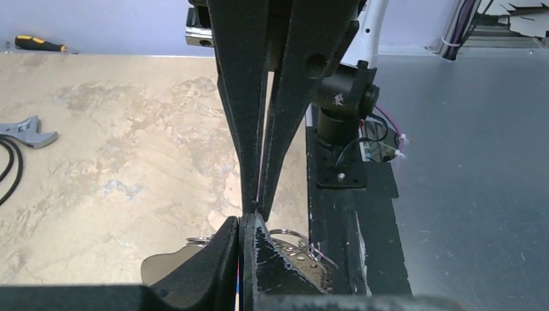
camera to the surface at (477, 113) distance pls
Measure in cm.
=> 62.2
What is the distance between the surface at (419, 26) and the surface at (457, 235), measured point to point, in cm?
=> 45.9
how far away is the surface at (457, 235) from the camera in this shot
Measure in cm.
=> 45.5
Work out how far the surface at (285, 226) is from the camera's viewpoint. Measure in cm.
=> 46.7
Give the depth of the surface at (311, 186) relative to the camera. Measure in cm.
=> 51.0
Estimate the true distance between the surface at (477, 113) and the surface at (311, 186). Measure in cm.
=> 33.7
